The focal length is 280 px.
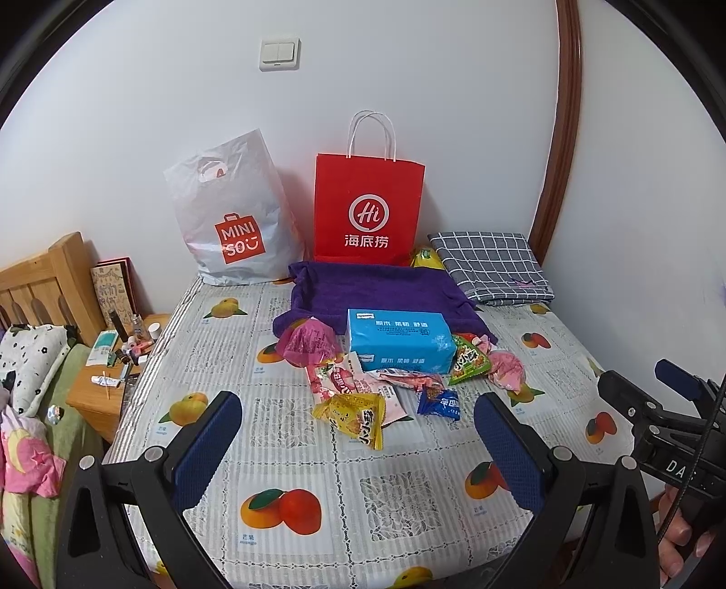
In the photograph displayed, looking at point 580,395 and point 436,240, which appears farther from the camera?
point 436,240

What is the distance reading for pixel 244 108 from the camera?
0.46m

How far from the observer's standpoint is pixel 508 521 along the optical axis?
0.710 ft

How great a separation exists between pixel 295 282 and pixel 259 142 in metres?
0.28

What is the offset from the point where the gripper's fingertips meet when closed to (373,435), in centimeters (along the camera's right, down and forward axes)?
(1.8, 10.3, 16.8)

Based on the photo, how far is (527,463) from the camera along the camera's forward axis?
6.4 centimetres

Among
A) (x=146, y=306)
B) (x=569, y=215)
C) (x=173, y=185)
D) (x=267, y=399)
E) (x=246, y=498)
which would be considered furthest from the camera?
(x=146, y=306)

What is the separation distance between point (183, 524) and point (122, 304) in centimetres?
89.5

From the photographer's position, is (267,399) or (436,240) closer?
(267,399)

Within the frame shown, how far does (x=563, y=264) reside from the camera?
685mm

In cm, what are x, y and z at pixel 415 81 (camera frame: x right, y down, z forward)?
(13.5, -54.8, 47.4)

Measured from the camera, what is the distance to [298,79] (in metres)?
0.44

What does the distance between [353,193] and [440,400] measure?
42.3 cm

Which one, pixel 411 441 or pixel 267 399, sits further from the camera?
pixel 267 399

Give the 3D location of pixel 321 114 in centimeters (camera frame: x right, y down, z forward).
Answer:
(-8.3, -45.1, 50.6)

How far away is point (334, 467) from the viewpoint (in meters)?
0.28

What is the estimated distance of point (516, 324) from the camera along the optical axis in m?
0.55

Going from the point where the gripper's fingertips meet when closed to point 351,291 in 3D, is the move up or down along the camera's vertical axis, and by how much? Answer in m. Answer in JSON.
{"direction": "up", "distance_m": 0.084}

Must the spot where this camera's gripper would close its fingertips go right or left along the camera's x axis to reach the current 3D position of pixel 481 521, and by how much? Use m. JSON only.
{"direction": "right", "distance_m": 0.136}

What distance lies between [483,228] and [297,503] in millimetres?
803

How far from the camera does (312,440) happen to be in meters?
0.30

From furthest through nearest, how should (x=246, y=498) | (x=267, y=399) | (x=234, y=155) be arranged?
1. (x=234, y=155)
2. (x=267, y=399)
3. (x=246, y=498)

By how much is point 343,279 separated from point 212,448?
1.808 feet

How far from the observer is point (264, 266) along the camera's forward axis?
22.05 inches

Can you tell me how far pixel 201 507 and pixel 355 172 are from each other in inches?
23.41

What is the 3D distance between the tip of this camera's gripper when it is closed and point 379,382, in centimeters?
23.9

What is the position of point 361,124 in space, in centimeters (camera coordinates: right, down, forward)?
(0.9, -43.7, 53.4)
